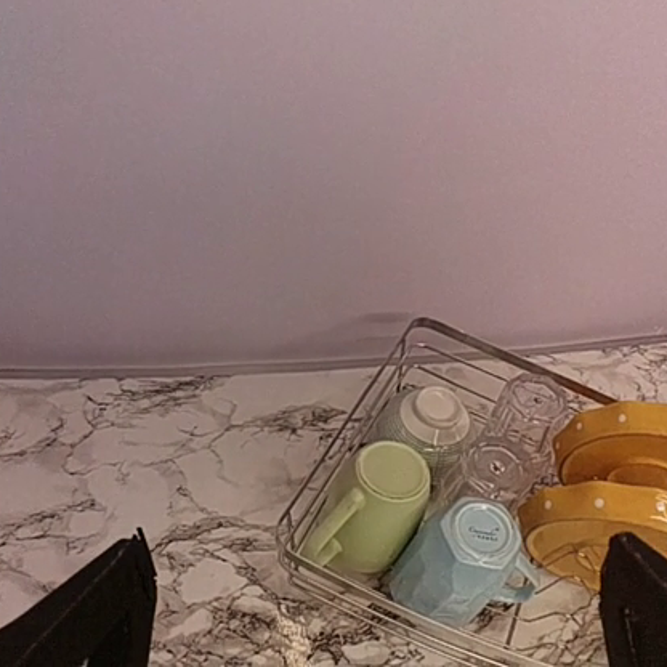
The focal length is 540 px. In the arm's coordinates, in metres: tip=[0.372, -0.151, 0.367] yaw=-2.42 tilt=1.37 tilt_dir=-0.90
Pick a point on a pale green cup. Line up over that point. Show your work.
Pale green cup: at (372, 510)
Going straight down, the gripper lands: below the image
Error right in the image ≈ 0.054 m
Error up in the image ≈ 0.161 m
Image right, in the arm's axes = (cos(yaw), sin(yaw)) = (cos(-2.42), sin(-2.42)) = (-0.751, -0.661)
Image up, in the arm's axes = (-sin(yaw), cos(yaw)) = (0.661, -0.751)
Move = error right * image right + error up * image up = 0.054 * (-0.751, -0.661) + 0.161 * (0.661, -0.751) = (0.066, -0.157) m
Goal = tip + move = (0.372, -0.151) + (0.066, -0.157) = (0.438, -0.308) m
Length of the move = sqrt(0.066^2 + (-0.157)^2) = 0.170 m
Lined up already (within 0.02 m)? 0.170 >= 0.02, so no
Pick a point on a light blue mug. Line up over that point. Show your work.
Light blue mug: at (454, 566)
Going straight down, the gripper lands: below the image
Error right in the image ≈ 0.108 m
Error up in the image ≈ 0.114 m
Image right, in the arm's axes = (cos(yaw), sin(yaw)) = (cos(-2.42), sin(-2.42)) = (-0.751, -0.661)
Image up, in the arm's axes = (-sin(yaw), cos(yaw)) = (0.661, -0.751)
Move = error right * image right + error up * image up = 0.108 * (-0.751, -0.661) + 0.114 * (0.661, -0.751) = (-0.006, -0.157) m
Goal = tip + move = (0.372, -0.151) + (-0.006, -0.157) = (0.366, -0.308) m
Length of the move = sqrt((-0.006)^2 + (-0.157)^2) = 0.157 m
Lined up already (within 0.02 m)? 0.157 >= 0.02, so no
